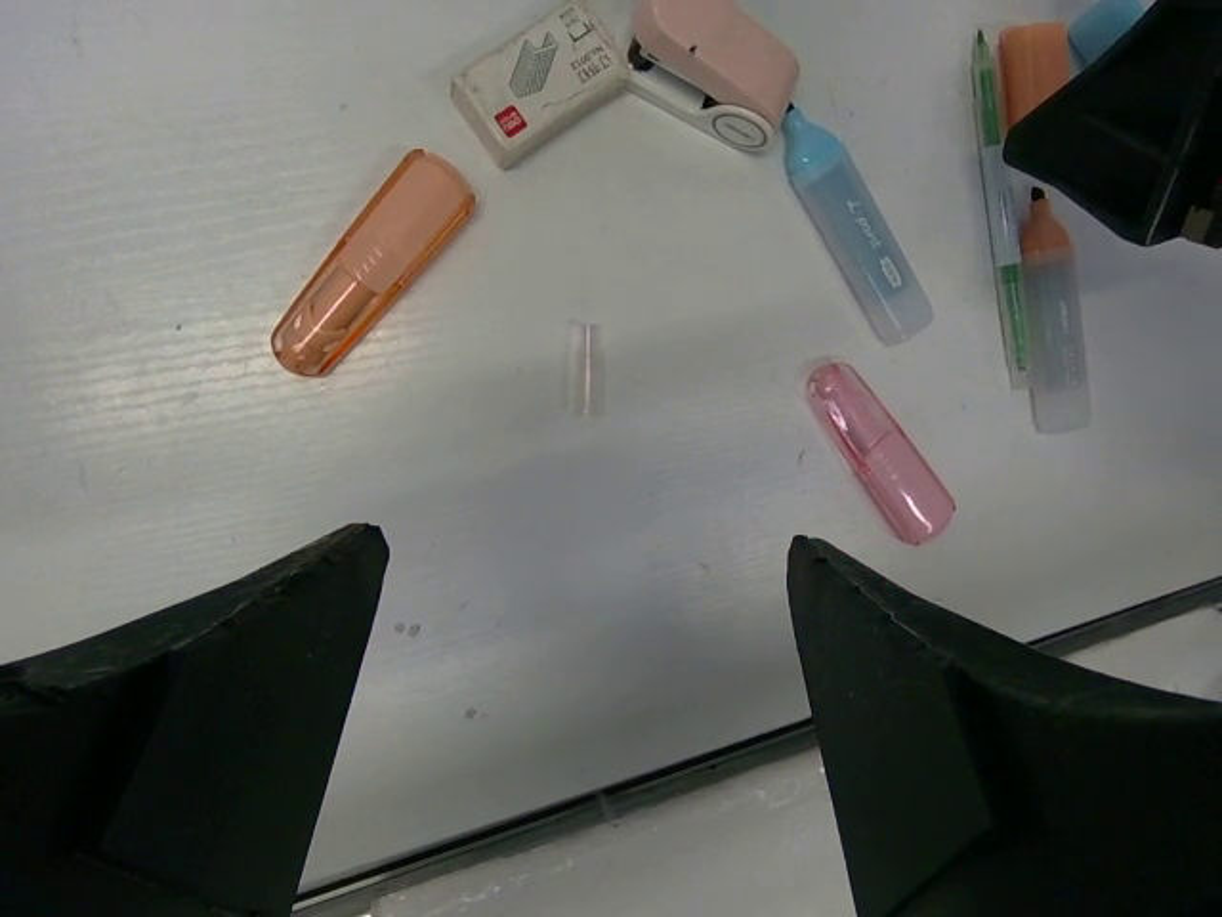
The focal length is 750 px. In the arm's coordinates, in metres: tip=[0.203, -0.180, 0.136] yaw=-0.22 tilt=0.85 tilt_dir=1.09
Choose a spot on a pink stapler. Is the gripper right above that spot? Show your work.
Pink stapler: pixel (707, 62)
Spot straight below the gripper: (499, 489)
Gap right in the image ≈ 0.062 m
Gap up in the image ≈ 0.140 m
Image right, in the arm's axes = (cos(yaw), sin(yaw)) = (cos(-0.22), sin(-0.22)) = (0.976, -0.218)
Image up, in the arm's axes = (-sin(yaw), cos(yaw)) = (0.218, 0.976)
Move = gap right × image right + gap up × image up = 0.062 × (0.976, -0.218) + 0.140 × (0.218, 0.976) = (0.091, 0.123) m
Target = tip + move = (0.203, -0.180) + (0.091, 0.123) = (0.294, -0.057) m
Distance to move = √(0.091² + 0.123²) = 0.153 m
Lined up (within 0.02 m)? 0.153 ≥ 0.02, so no
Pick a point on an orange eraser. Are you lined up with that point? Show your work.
Orange eraser: pixel (1033, 48)
Spot straight below the gripper: (499, 489)
Gap right in the image ≈ 0.207 m
Gap up in the image ≈ 0.171 m
Image right, in the arm's axes = (cos(yaw), sin(yaw)) = (cos(-0.22), sin(-0.22)) = (0.976, -0.218)
Image up, in the arm's axes = (-sin(yaw), cos(yaw)) = (0.218, 0.976)
Move = gap right × image right + gap up × image up = 0.207 × (0.976, -0.218) + 0.171 × (0.218, 0.976) = (0.239, 0.122) m
Target = tip + move = (0.203, -0.180) + (0.239, 0.122) = (0.442, -0.058) m
Distance to move = √(0.239² + 0.122²) = 0.268 m
Lined up (within 0.02 m)? 0.268 ≥ 0.02, so no
